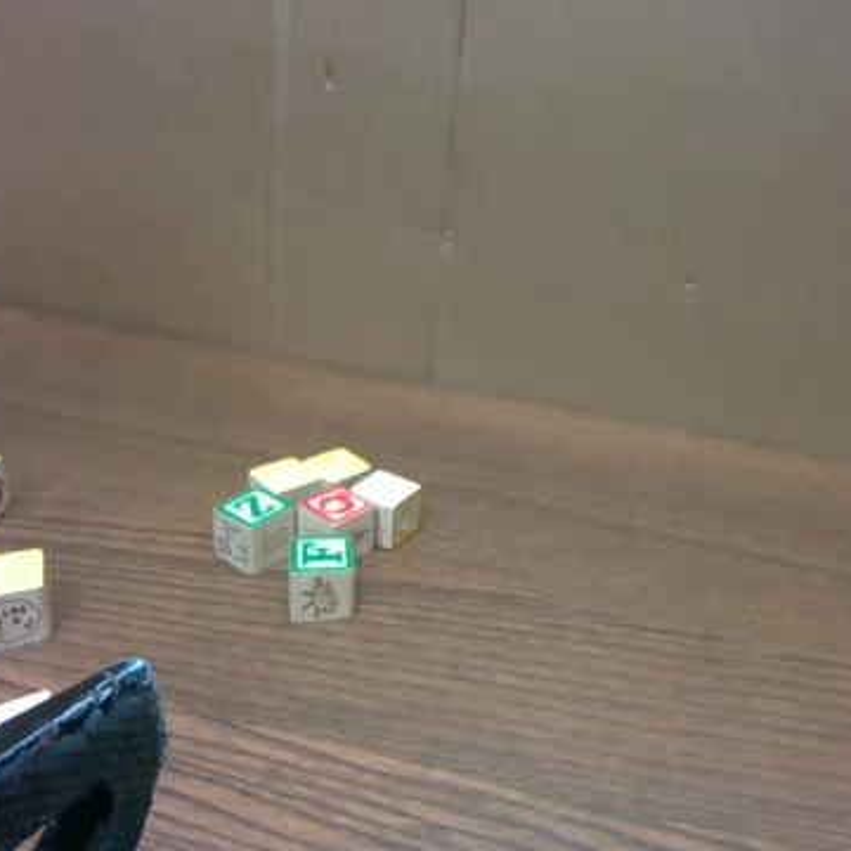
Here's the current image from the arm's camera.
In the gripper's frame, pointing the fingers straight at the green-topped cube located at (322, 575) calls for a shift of 10.1 centimetres left and 15.0 centimetres down.
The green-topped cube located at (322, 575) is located 29.5 centimetres from the end effector's fingertips.
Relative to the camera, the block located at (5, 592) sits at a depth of 32.5 centimetres.
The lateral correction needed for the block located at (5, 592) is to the left.
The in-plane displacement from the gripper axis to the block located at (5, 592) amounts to 22.4 centimetres left and 13.0 centimetres down.
